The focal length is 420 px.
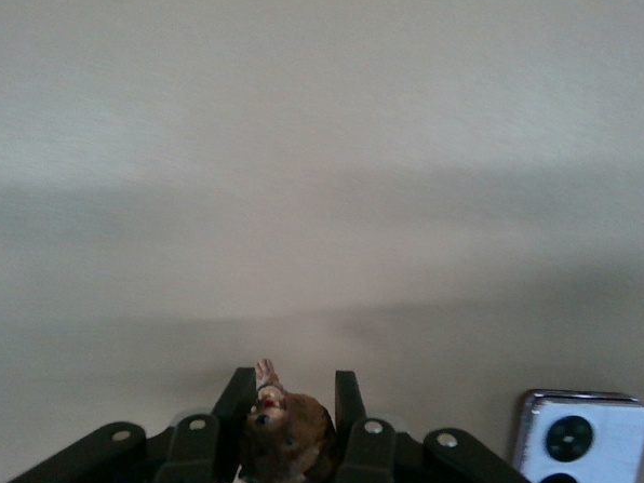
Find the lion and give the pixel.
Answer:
(286, 431)

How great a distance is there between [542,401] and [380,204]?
15.4cm

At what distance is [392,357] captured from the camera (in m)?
0.252

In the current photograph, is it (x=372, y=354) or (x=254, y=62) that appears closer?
(x=254, y=62)

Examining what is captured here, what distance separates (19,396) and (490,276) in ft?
0.944

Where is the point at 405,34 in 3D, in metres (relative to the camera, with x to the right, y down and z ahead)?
(0.044, -0.109, 0.222)

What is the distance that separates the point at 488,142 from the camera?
0.233m

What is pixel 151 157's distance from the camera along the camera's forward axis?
0.740 ft

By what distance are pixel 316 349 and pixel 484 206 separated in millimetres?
128

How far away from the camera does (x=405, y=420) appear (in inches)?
10.17

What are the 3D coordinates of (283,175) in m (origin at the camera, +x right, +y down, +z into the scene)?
(-0.021, -0.036, 0.231)

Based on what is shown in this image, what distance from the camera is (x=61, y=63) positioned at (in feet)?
0.708

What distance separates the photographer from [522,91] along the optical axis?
23.0 cm

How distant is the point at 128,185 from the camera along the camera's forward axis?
22.7 cm

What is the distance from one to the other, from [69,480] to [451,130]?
221 mm

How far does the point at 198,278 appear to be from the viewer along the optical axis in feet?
0.780

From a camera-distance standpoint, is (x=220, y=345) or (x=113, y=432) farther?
(x=220, y=345)

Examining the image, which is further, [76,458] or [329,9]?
[329,9]
